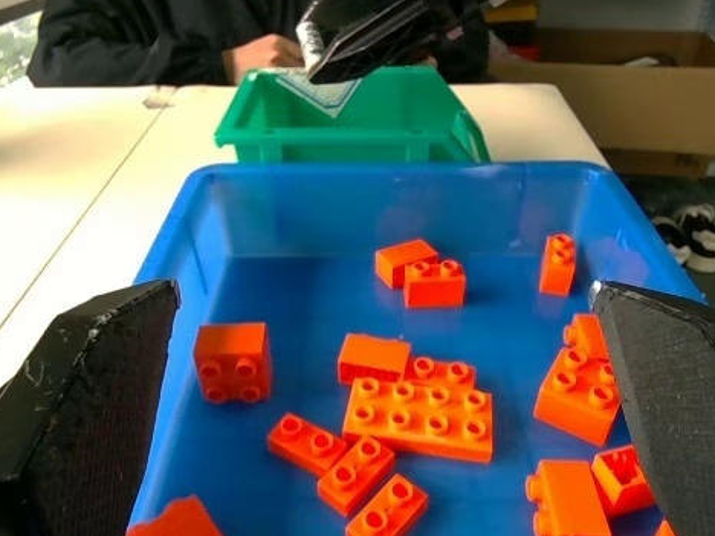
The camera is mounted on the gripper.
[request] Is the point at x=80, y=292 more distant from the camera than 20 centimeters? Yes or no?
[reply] yes
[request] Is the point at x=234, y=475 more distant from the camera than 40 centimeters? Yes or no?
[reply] no
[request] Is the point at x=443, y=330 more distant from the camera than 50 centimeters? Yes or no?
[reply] no
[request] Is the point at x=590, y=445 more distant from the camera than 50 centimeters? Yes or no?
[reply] no
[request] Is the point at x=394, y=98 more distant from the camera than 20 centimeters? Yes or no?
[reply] yes
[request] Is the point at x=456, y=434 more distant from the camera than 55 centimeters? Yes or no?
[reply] no
